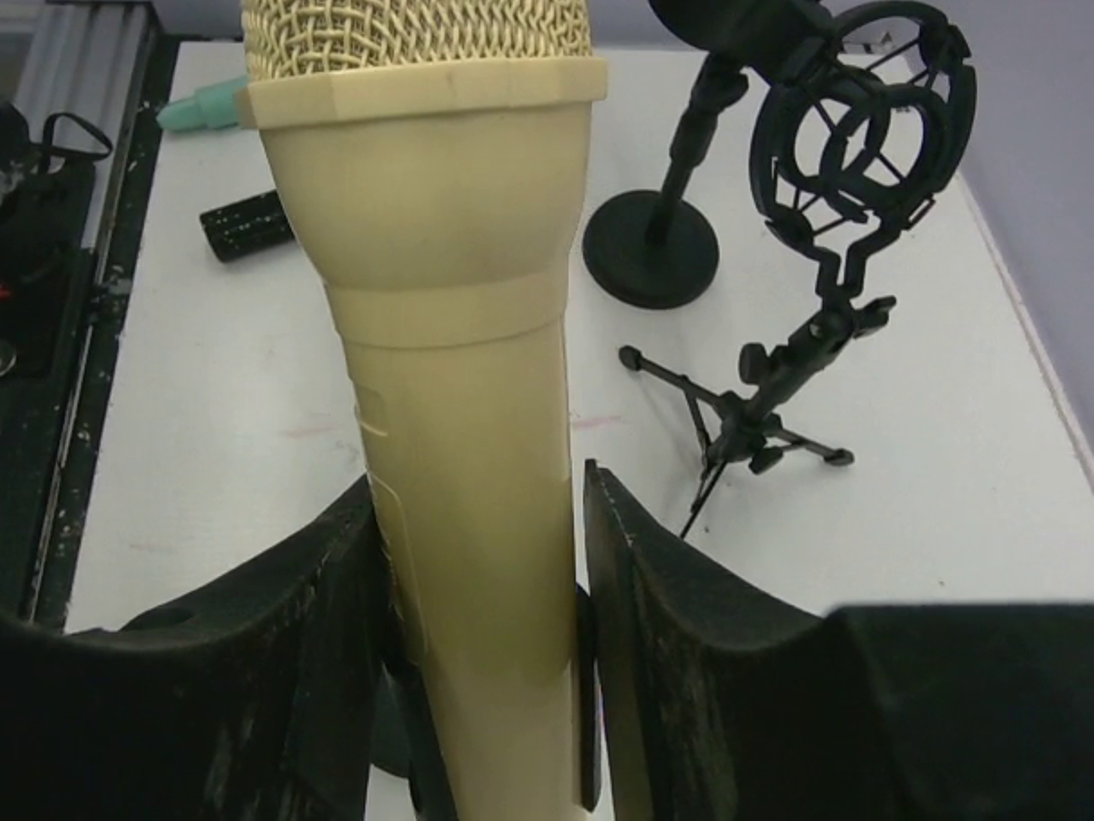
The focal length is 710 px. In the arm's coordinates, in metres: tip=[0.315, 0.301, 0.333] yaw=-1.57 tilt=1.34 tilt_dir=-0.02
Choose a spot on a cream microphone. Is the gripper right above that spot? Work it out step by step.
Cream microphone: at (420, 96)
Where the gripper would land: (494, 486)
Offset right in the picture ≈ -0.014 m
Offset up in the picture ≈ 0.016 m
Picture right, in the arm's axes = (cos(yaw), sin(yaw)) = (cos(-1.57), sin(-1.57)) = (0.001, -1.000)
Picture up, in the arm's axes = (-sin(yaw), cos(yaw)) = (1.000, 0.001)
Move = offset right · picture right + offset up · picture up = -0.014 · (0.001, -1.000) + 0.016 · (1.000, 0.001) = (0.016, 0.014) m
Goal = tip + move = (0.315, 0.301) + (0.016, 0.014) = (0.331, 0.315) m
Distance to move = √(0.016² + 0.014²) = 0.021 m
Lined up (within 0.02 m)? 0.021 ≥ 0.02, so no
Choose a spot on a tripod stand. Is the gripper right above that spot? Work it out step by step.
Tripod stand: at (780, 371)
Where the gripper would land: (494, 486)
Offset right in the picture ≈ 0.152 m
Offset up in the picture ≈ 0.120 m
Picture right, in the arm's axes = (cos(yaw), sin(yaw)) = (cos(-1.57), sin(-1.57)) = (0.001, -1.000)
Picture up, in the arm's axes = (-sin(yaw), cos(yaw)) = (1.000, 0.001)
Move = offset right · picture right + offset up · picture up = 0.152 · (0.001, -1.000) + 0.120 · (1.000, 0.001) = (0.120, -0.152) m
Goal = tip + move = (0.315, 0.301) + (0.120, -0.152) = (0.435, 0.149) m
Distance to move = √(0.120² + (-0.152)²) = 0.194 m
Lined up (within 0.02 m)? 0.194 ≥ 0.02, so no
